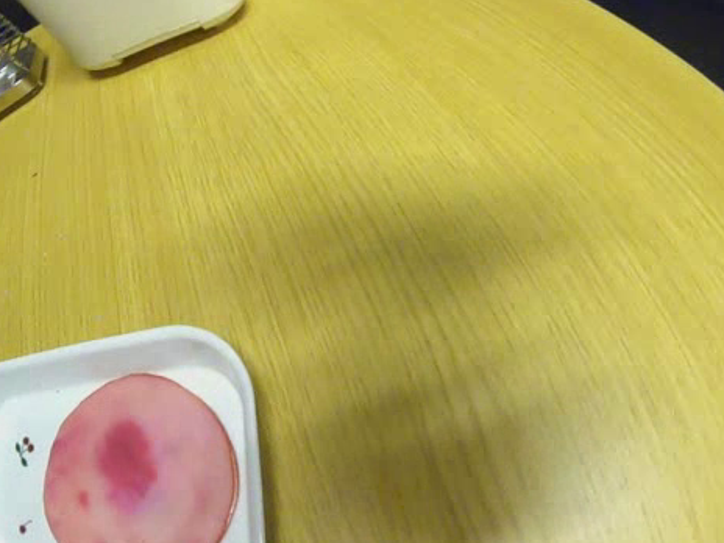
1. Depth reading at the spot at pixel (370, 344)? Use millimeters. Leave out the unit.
168
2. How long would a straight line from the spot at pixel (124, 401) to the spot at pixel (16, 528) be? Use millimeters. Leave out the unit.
83
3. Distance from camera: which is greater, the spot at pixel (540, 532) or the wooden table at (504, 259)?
wooden table at (504, 259)
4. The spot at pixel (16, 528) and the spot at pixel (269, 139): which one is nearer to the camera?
spot at pixel (16, 528)
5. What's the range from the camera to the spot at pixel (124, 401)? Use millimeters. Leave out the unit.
163
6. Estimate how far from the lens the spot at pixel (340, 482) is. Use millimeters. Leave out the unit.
144
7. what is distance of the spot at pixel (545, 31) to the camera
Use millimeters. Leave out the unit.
250
